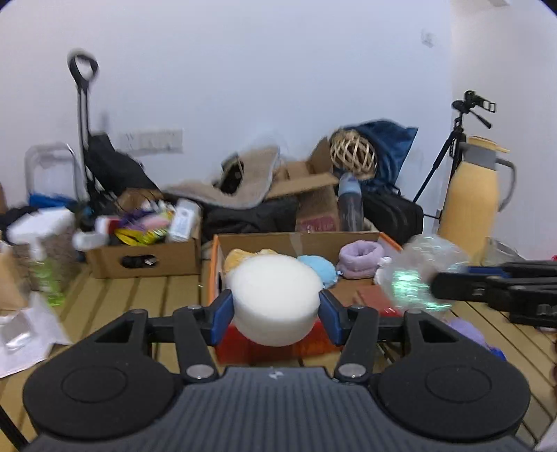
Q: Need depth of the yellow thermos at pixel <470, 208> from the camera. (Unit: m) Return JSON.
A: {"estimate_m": 0.451}
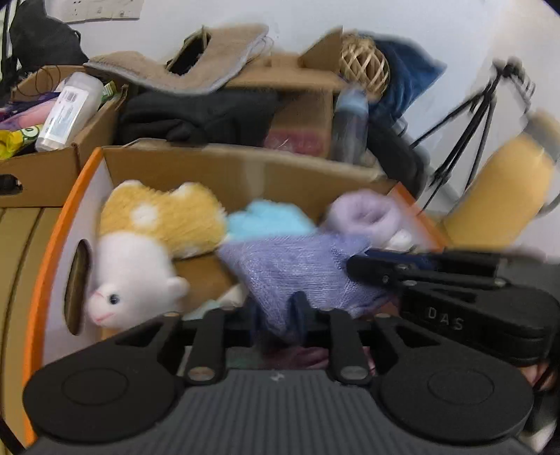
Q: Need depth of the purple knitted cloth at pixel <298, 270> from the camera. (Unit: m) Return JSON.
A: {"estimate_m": 0.172}
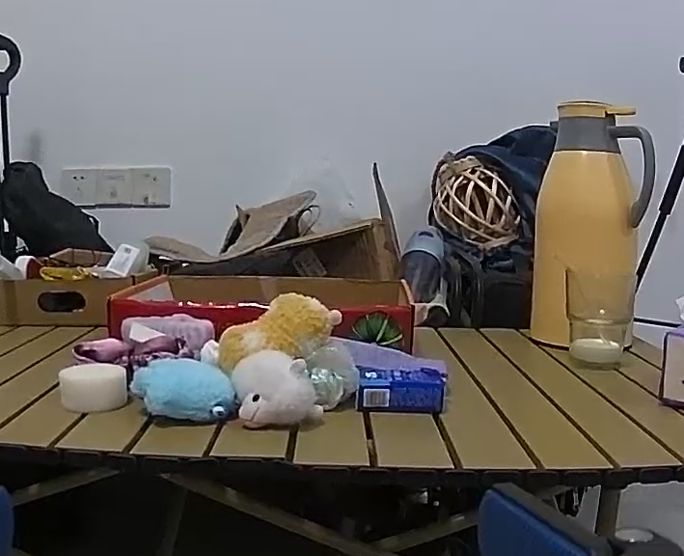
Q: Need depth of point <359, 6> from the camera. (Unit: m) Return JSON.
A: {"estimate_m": 1.518}
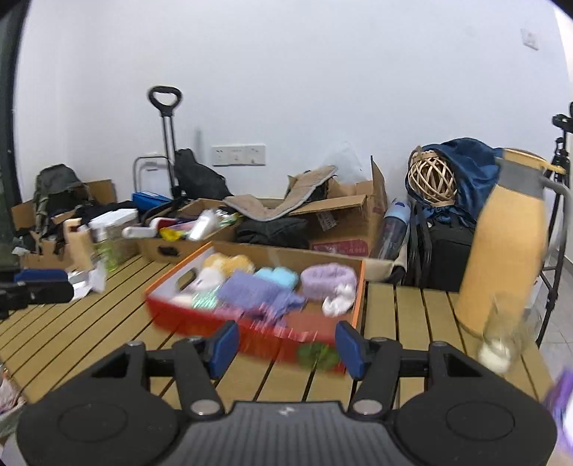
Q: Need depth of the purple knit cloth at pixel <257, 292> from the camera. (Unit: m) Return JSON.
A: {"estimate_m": 0.442}
